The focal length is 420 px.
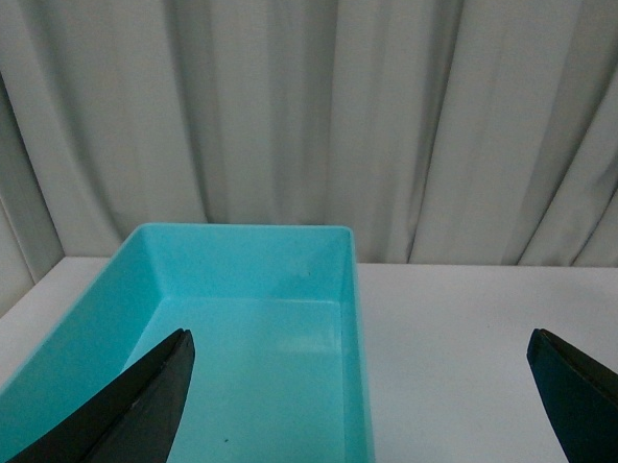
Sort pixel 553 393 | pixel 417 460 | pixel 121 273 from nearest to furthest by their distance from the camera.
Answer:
pixel 553 393
pixel 417 460
pixel 121 273

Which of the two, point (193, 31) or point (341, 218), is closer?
point (193, 31)

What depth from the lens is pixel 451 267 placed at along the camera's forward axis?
0.57m

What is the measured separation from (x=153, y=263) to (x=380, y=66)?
1.090 ft

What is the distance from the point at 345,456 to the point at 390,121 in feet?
1.12

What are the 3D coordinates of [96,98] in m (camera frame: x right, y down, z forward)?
(-0.239, -0.150, 0.475)

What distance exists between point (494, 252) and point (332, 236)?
25.2 cm

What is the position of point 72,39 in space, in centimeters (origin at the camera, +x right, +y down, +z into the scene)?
(-24.7, -20.1, 44.3)

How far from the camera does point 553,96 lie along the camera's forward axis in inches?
17.45

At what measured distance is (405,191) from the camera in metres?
0.51

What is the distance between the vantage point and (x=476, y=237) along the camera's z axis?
548 mm

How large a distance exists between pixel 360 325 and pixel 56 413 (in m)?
0.24

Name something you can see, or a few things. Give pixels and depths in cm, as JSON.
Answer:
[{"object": "turquoise bin", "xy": [354, 302], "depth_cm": 34.8}, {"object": "pale curtain", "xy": [317, 104], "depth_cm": 47.4}]

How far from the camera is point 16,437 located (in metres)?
0.27

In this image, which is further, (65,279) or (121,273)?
(65,279)

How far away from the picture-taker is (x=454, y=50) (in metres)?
0.43

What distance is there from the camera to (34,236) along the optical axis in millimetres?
531

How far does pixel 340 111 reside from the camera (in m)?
0.46
